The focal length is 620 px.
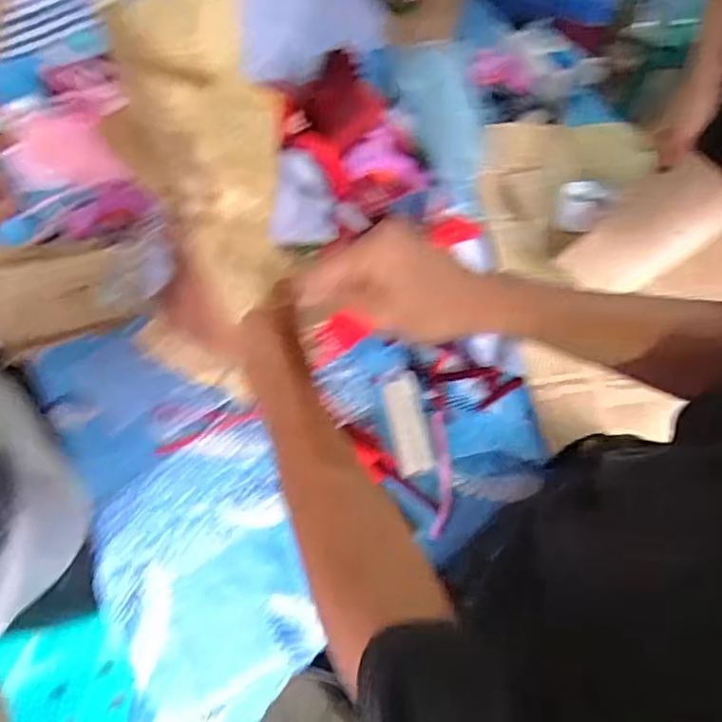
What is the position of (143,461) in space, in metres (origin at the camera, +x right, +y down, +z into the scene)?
(-0.253, 0.117, 0.721)

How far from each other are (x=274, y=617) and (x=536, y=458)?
1.121 feet

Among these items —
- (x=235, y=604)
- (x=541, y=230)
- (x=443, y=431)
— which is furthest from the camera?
(x=541, y=230)

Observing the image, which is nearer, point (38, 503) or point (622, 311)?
point (622, 311)

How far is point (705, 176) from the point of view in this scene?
0.76 meters

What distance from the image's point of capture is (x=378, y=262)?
0.38 m

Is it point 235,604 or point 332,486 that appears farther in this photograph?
point 235,604

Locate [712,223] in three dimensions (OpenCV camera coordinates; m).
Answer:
(0.436, -0.171, 0.770)

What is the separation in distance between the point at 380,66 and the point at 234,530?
0.66m

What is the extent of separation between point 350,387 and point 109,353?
29.0 centimetres

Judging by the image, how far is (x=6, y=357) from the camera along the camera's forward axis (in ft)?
2.51

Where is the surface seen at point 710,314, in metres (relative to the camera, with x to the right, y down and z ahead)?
(0.226, -0.030, 0.402)

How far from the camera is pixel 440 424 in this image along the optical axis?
2.454ft

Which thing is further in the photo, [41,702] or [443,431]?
[41,702]

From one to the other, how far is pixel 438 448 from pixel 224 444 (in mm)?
249

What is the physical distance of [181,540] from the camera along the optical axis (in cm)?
68.1

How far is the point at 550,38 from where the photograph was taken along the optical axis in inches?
36.71

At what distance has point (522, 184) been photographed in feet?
2.86

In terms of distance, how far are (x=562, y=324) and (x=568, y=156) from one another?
597 millimetres

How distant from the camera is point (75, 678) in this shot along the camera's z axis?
94.6 centimetres

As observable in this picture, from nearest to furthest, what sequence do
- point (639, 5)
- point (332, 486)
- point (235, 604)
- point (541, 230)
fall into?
point (332, 486) < point (235, 604) < point (541, 230) < point (639, 5)

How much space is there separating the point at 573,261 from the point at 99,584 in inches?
26.48

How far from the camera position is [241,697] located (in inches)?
25.63
